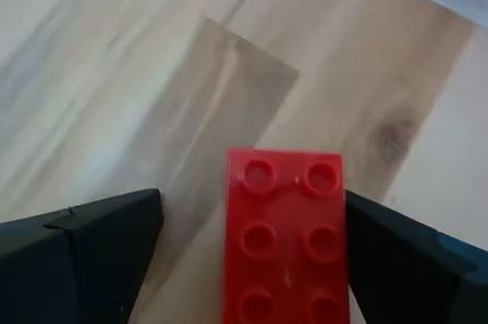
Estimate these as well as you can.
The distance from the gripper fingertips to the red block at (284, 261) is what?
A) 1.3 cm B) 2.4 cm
B
